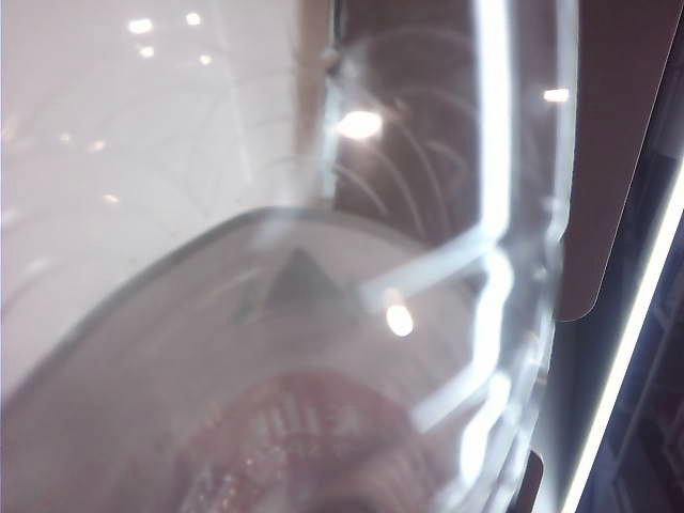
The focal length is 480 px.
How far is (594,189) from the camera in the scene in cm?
50.7

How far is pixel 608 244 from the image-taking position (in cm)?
52.3

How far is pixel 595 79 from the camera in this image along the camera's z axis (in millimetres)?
472

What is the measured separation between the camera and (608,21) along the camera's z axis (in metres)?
0.453

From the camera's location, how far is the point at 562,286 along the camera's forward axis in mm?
553

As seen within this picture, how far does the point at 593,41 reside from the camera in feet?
1.513
